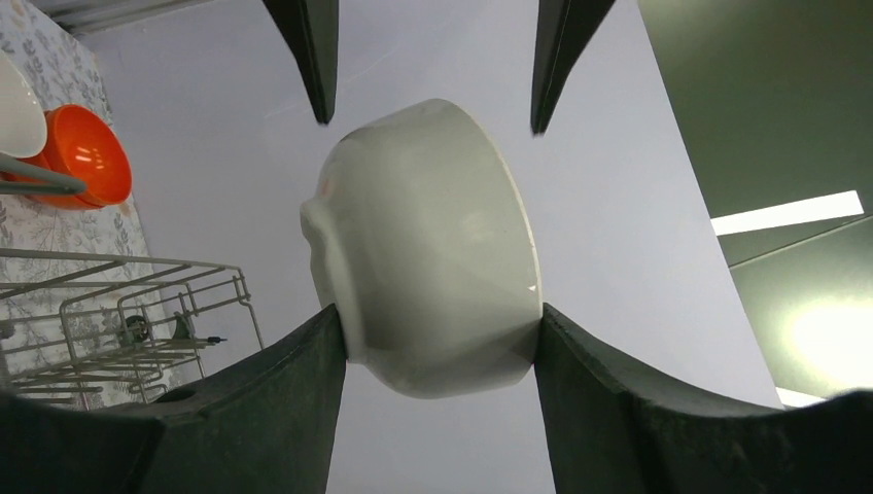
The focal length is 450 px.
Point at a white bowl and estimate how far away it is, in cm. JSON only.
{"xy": [413, 218], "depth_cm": 12.0}
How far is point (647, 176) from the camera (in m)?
0.76
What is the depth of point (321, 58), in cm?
17.5
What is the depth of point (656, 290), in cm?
74.5
